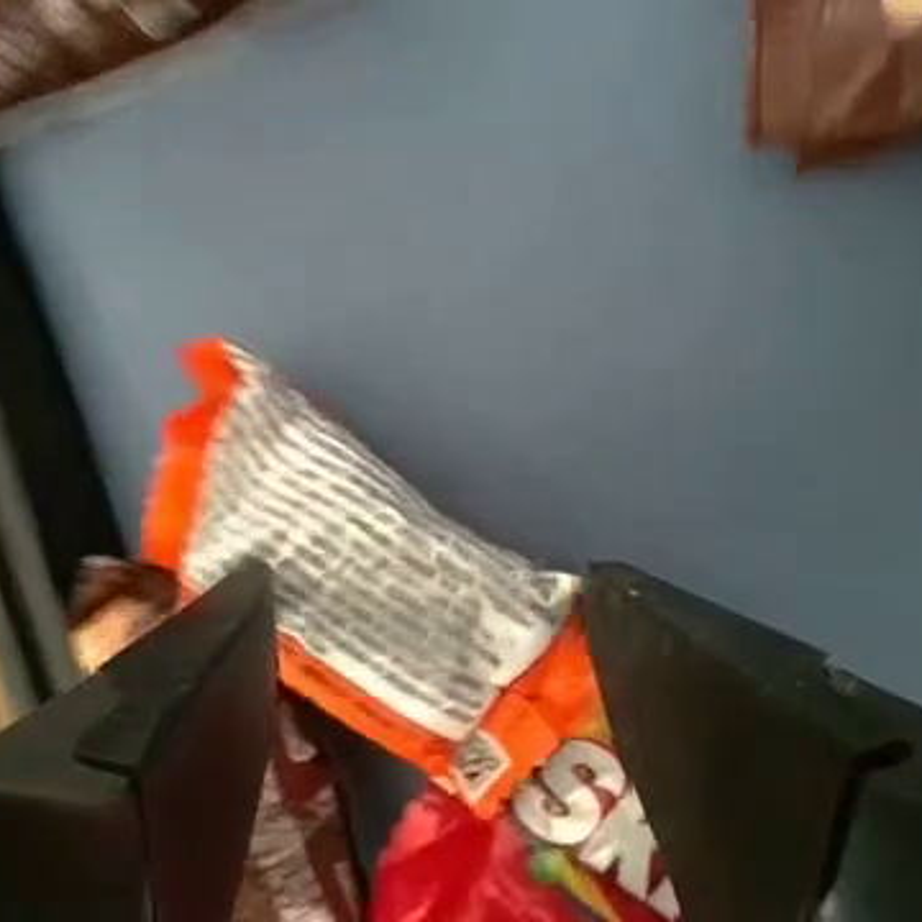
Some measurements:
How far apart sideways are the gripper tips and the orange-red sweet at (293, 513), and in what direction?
18 mm to the left, more or less.

